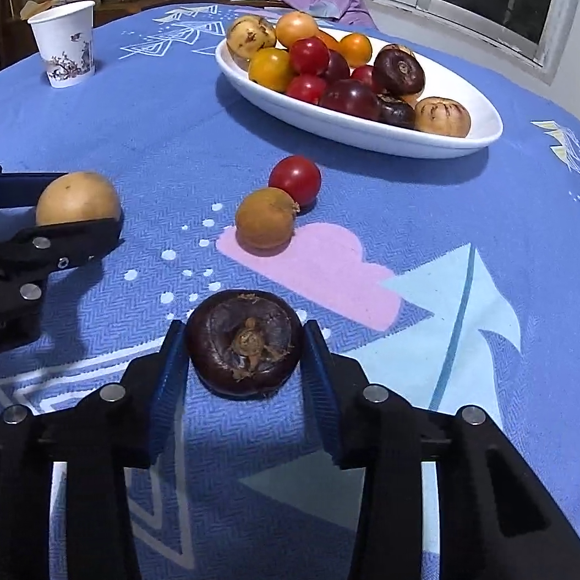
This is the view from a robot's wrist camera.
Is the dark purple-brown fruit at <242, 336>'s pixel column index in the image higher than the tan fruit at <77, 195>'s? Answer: yes
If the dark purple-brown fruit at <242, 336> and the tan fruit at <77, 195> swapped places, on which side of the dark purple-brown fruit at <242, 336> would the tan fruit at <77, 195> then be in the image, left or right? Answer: right
